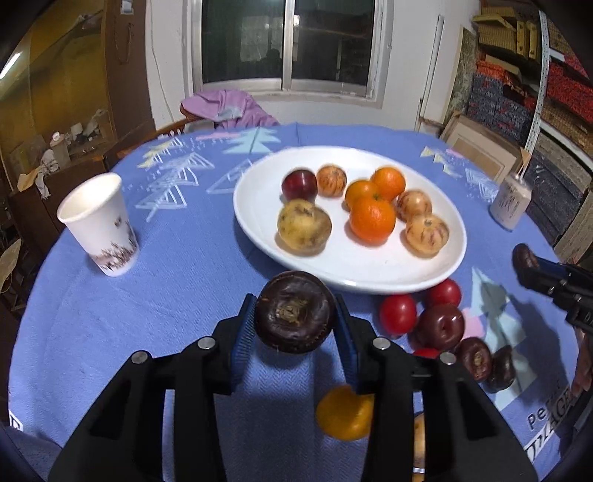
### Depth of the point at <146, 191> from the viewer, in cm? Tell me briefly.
The point at <146, 191> sits 28.6 centimeters from the camera.

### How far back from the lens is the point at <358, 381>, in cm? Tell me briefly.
The distance from the camera to the point at <358, 381> is 6.4 centimeters.

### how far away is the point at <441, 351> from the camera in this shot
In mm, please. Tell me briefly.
From the viewpoint of this photo, the point at <441, 351> is 124 millimeters away.

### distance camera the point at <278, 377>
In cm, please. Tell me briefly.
The estimated depth of the point at <278, 377> from the camera is 13.2 centimeters.

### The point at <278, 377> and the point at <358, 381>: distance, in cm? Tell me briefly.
Going straight from the point at <278, 377> to the point at <358, 381> covers 8.6 centimeters.

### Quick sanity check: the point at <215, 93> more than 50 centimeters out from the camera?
Yes

